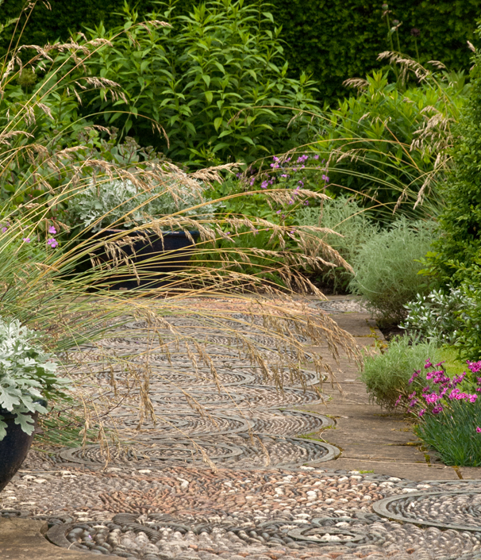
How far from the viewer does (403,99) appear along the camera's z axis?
58.9ft

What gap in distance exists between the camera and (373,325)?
13033 mm

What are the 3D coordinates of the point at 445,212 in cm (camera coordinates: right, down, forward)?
(117, -38, 1006)

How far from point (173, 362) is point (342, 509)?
14.7ft

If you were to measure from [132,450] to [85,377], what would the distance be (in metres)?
0.33

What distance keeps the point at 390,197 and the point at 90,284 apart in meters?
10.7

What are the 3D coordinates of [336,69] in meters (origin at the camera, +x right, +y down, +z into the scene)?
(1.16, -2.54, 21.37)

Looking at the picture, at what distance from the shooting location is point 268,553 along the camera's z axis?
4924 mm

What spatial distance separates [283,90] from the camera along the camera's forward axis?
2030cm

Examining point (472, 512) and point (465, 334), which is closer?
point (472, 512)

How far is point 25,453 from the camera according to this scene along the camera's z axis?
5353mm

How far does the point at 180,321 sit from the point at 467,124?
321 centimetres

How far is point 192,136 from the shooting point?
19.4 meters

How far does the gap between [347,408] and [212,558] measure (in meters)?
3.94

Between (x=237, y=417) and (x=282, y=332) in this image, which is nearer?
(x=282, y=332)

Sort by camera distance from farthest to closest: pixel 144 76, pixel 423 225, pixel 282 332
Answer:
pixel 144 76
pixel 423 225
pixel 282 332

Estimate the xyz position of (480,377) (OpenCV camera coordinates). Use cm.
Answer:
(99, 40, 730)

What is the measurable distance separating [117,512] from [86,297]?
141 centimetres

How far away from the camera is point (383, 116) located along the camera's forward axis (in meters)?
17.3

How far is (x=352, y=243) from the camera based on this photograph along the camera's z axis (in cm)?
1552

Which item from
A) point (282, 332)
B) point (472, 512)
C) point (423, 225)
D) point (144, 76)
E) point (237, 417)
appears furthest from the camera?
point (144, 76)

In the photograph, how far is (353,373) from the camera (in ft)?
33.3

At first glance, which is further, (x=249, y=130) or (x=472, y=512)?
(x=249, y=130)
